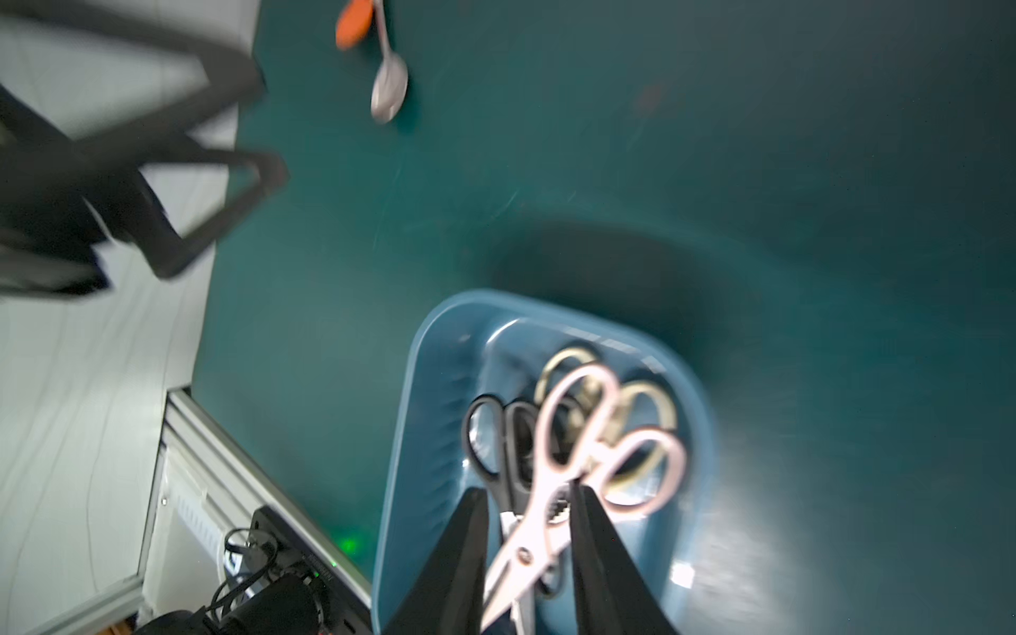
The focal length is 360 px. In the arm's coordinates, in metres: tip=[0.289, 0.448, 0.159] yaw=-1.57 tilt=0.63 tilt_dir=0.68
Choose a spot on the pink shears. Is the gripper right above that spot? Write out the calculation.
Pink shears: pixel (583, 439)
Going straight down, the gripper lands at: (511, 517)
Offset right in the picture ≈ -0.007 m, after correcting for the viewing angle (in raw pixels, the point is right of the landing spot)
Offset up in the picture ≈ -0.014 m, after correcting for the viewing angle (in raw pixels, the point is above the landing spot)
Picture right, in the arm's axes = (cos(yaw), sin(yaw)) = (cos(-1.57), sin(-1.57)) = (0.001, -1.000)
Picture up, in the arm's axes = (-sin(yaw), cos(yaw)) = (1.000, 0.001)
Move = offset right · picture right + offset up · picture up = -0.007 · (0.001, -1.000) + (-0.014) · (1.000, 0.001) = (-0.014, 0.007) m
New position = tip + move = (0.289, 0.448) + (-0.014, 0.007) = (0.275, 0.455) m
Distance to move = √((-0.014)² + 0.007²) = 0.016 m
Lined up (within 0.02 m)? 0.016 < 0.02, so yes
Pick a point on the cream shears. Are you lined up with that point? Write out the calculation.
Cream shears: pixel (648, 409)
Going straight down, the gripper lands at: (511, 517)
Offset right in the picture ≈ 0.026 m
Offset up in the picture ≈ 0.000 m
Picture right, in the arm's axes = (cos(yaw), sin(yaw)) = (cos(-1.57), sin(-1.57)) = (0.001, -1.000)
Picture up, in the arm's axes = (-sin(yaw), cos(yaw)) = (1.000, 0.001)
Move = offset right · picture right + offset up · picture up = 0.026 · (0.001, -1.000) + 0.000 · (1.000, 0.001) = (0.000, -0.026) m
New position = tip + move = (0.289, 0.448) + (0.000, -0.026) = (0.289, 0.422) m
Distance to move = √(0.000² + (-0.026)²) = 0.026 m
Lined up (within 0.02 m)? 0.026 ≥ 0.02, so no
